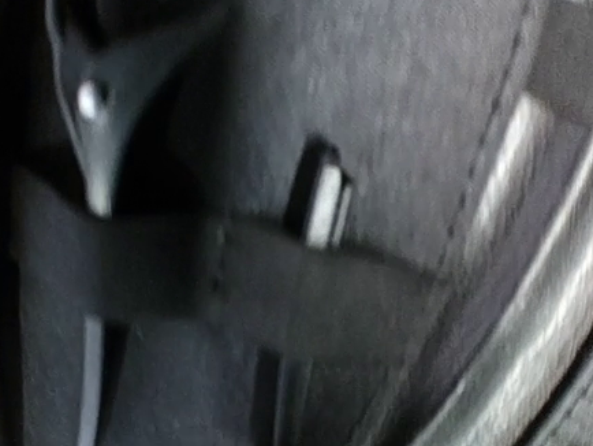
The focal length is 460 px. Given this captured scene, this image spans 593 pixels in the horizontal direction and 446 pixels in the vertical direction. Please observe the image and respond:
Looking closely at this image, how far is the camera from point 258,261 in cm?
7.0

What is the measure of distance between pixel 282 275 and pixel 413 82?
35mm

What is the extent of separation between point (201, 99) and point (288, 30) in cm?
1.8

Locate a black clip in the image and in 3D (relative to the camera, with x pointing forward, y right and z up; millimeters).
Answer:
(101, 108), at (52, -24, 14)

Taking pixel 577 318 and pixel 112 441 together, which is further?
pixel 112 441

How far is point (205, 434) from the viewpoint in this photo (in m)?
0.092

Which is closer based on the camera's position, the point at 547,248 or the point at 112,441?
the point at 547,248

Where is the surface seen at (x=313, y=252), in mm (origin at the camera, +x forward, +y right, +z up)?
(69, 3, -4)

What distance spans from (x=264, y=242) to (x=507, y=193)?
0.129 ft

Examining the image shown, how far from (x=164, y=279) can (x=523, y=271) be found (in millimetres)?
59

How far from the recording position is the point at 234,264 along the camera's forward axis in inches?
2.77

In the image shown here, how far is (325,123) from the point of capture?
0.067m

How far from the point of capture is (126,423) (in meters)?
0.094

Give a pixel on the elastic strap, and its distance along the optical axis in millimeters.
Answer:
(209, 281), 71 millimeters

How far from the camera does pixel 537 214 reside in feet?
0.225

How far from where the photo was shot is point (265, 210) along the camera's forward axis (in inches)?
2.78

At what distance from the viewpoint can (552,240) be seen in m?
0.070

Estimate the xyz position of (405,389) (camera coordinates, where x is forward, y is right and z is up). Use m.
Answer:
(0.080, 0.020, -0.031)
